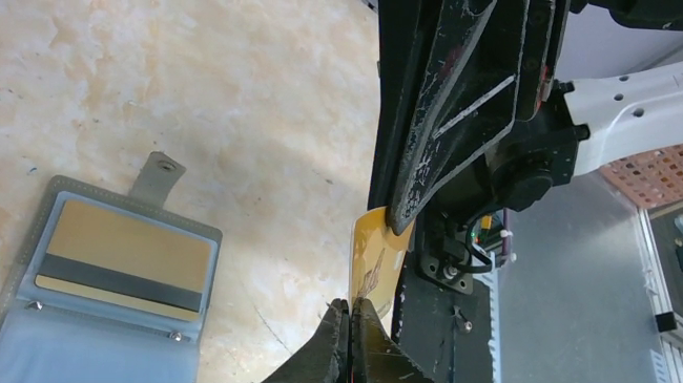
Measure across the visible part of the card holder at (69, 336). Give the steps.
Actual span ~ 10.6 cm
Edges: (1, 293), (195, 376)
Apparent span = sqrt((195 - 1)**2 + (376 - 293)**2) = 211 px
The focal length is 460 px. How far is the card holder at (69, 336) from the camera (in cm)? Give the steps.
Depth = focal length * actual span / apparent span = 460 * 10.6 / 211 = 23.1 cm
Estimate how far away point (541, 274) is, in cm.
55.9
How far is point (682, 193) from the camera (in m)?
0.789
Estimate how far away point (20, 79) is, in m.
0.272
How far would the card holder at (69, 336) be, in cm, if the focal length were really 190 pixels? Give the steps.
Depth = focal length * actual span / apparent span = 190 * 10.6 / 211 = 9.5 cm
